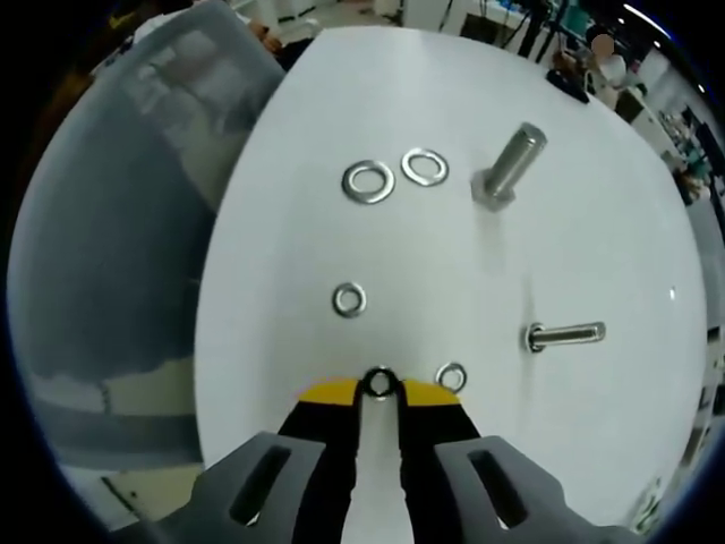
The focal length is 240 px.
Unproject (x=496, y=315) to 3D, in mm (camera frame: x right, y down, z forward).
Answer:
(76, 24, 130)

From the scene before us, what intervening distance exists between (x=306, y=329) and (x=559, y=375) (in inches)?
6.74

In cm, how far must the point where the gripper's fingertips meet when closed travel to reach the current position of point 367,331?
3.2

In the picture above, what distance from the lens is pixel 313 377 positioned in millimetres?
122

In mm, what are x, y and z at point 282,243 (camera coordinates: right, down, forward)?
(-55, -21, 142)

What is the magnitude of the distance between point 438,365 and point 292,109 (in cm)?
24.1

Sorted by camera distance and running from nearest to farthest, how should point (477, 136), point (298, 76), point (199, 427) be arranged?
1. point (199, 427)
2. point (477, 136)
3. point (298, 76)

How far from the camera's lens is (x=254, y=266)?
0.138 metres

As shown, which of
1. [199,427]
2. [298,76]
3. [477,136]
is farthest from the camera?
[298,76]

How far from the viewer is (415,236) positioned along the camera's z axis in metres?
0.142

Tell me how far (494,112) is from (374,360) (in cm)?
25.4

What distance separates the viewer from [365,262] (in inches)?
5.45

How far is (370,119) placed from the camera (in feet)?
0.560

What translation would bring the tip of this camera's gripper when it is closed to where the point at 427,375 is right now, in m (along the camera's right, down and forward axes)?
(0.027, -0.007, -0.004)

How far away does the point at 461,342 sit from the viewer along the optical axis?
126 mm

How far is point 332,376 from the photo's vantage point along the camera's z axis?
122 mm

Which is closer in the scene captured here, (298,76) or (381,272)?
(381,272)

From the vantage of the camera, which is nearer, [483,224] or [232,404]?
[232,404]

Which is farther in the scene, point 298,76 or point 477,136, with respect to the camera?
point 298,76

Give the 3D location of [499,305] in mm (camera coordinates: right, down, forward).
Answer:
(78, 18, 131)

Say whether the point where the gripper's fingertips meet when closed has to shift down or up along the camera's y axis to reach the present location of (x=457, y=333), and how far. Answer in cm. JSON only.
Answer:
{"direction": "up", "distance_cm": 2.9}

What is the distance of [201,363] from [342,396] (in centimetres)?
10.8

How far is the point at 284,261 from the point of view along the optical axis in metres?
0.139

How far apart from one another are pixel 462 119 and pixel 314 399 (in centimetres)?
23.6

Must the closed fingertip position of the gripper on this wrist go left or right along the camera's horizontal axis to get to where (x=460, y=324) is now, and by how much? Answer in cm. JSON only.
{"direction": "right", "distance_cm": 4.7}

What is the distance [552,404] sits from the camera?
112 millimetres

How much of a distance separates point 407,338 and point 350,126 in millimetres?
166
